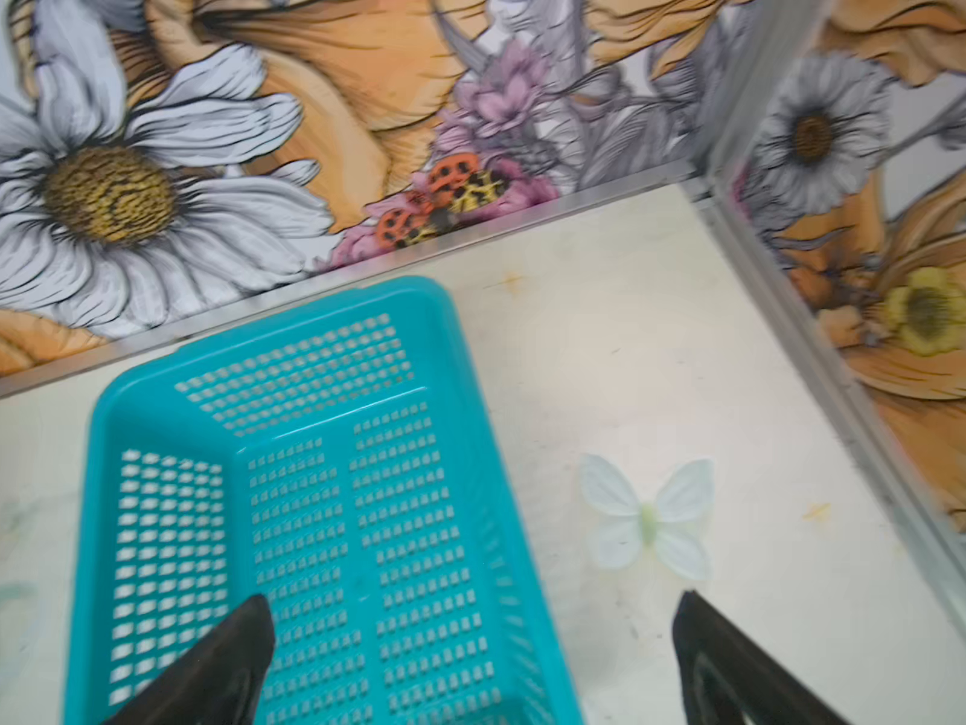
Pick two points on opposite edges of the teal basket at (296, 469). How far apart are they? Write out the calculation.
Actual span ~ 27.2 cm
Edges: (84, 501), (513, 501)
Apparent span = 513 - 84 = 429 px
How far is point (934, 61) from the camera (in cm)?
27.0
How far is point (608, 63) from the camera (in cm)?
35.0
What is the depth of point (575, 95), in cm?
36.7
